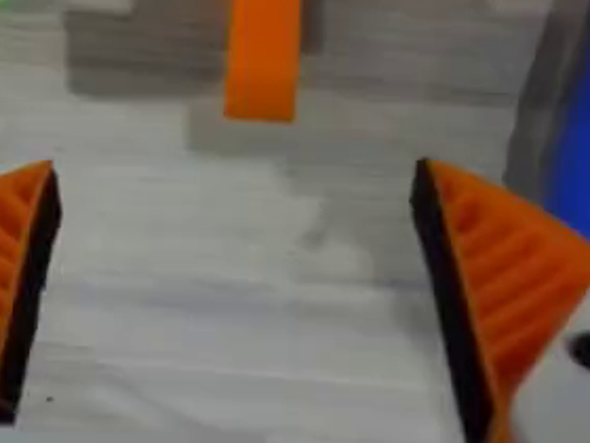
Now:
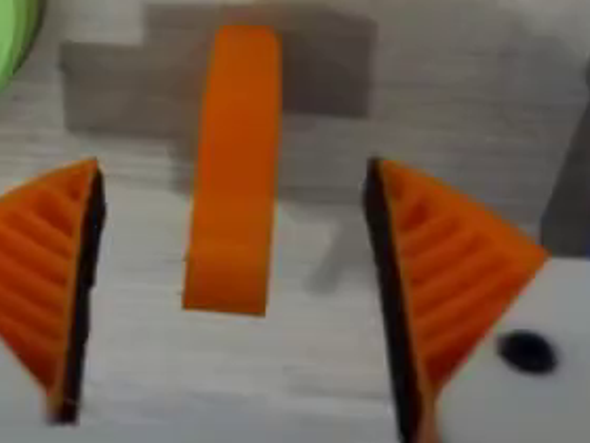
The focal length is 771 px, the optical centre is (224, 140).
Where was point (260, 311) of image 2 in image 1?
[287, 114]
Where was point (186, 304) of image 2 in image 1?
[225, 109]
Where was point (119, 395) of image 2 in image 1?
[136, 285]
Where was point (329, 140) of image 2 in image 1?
[333, 28]
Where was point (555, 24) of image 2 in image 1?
out of view
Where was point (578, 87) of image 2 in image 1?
out of view
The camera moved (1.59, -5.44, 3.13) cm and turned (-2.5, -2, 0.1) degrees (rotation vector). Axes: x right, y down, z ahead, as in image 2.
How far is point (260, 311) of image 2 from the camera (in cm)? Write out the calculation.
Match in image 1: (287, 114)
Lens distortion: small
Corrected for the turn = (287, 114) rotated by (2.5, 2, -0.1) degrees = (314, 80)
Disparity in y = 80 - 311 = -231 px
Pixels from centre = 80 - 140 = -60 px
Depth = (focal length * move down - pixels from centre * move ahead) / disparity = (771 * (-5.44) - (-60) * 3.13) / (-231) = (-4194.24 - (-187.8)) / (-231) = -4006.44 / (-231) = 17.3 cm
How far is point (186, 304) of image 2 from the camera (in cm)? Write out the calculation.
Match in image 1: (225, 109)
Lens distortion: small
Corrected for the turn = (225, 109) rotated by (2.5, 2, -0.1) degrees = (252, 75)
Disparity in y = 75 - 304 = -229 px
Pixels from centre = 75 - 140 = -65 px
Depth = (focal length * move down - pixels from centre * move ahead) / disparity = (771 * (-5.44) - (-65) * 3.13) / (-229) = (-4194.24 - (-203.45)) / (-229) = -3990.79 / (-229) = 17.4 cm
